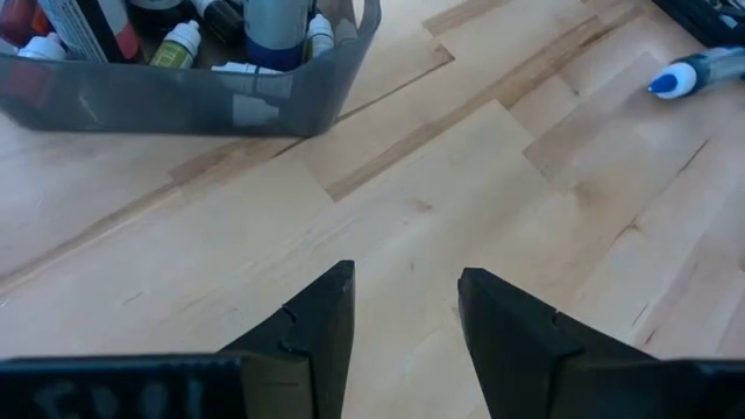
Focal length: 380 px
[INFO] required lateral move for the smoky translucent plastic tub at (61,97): left
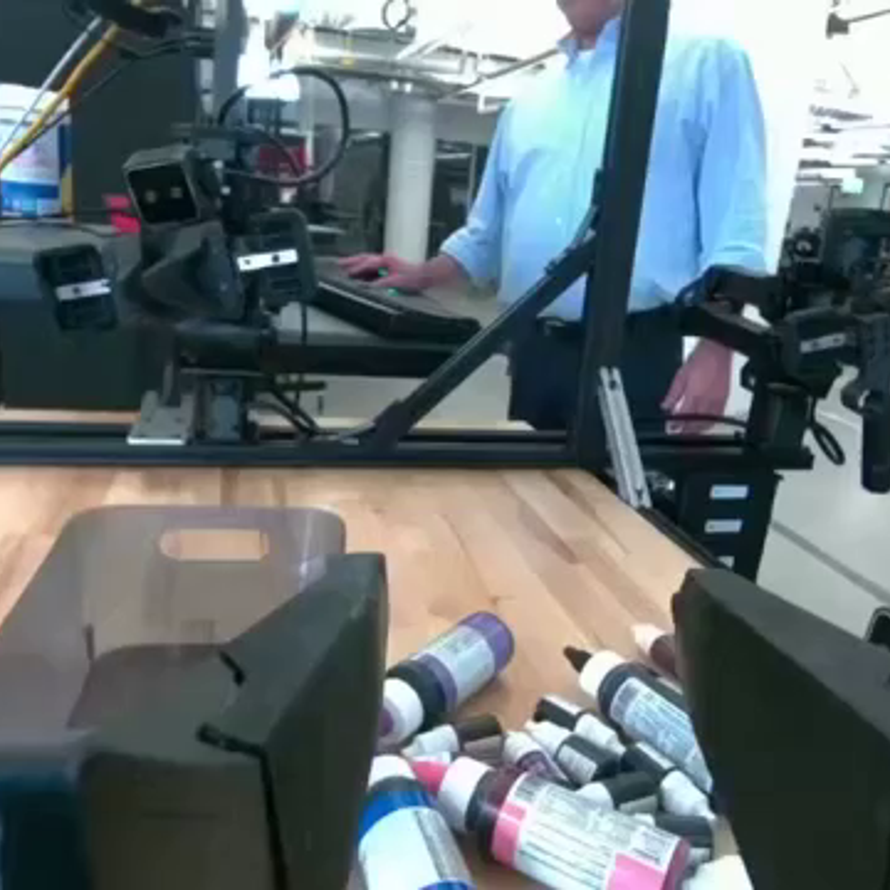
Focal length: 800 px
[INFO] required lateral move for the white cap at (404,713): left
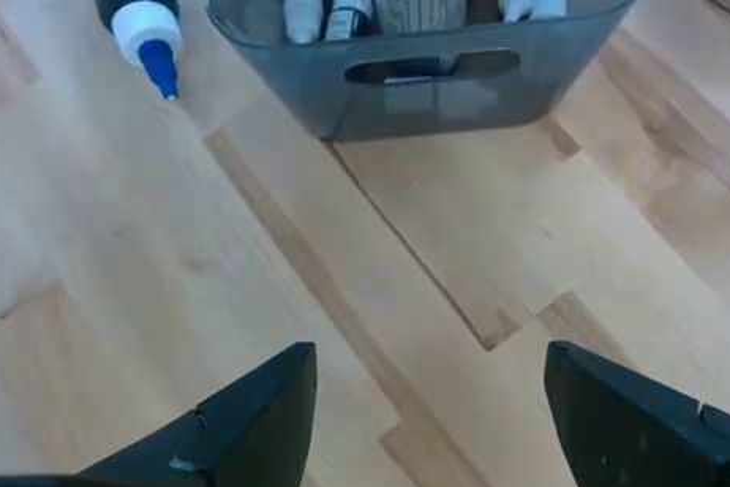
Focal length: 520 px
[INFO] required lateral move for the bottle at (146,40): left
